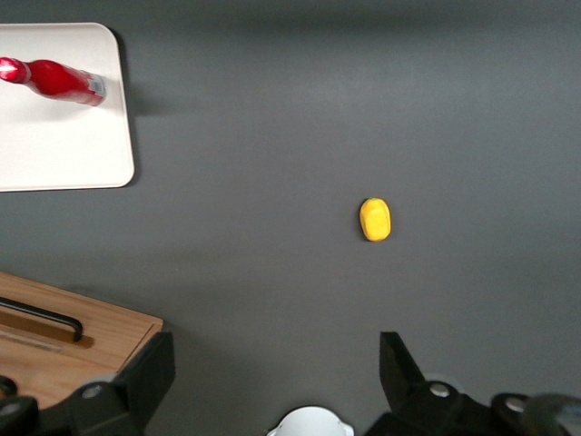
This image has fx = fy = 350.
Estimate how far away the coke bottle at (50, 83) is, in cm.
46.0
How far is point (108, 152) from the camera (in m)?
0.61
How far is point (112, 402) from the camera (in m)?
0.09
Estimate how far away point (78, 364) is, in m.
0.50
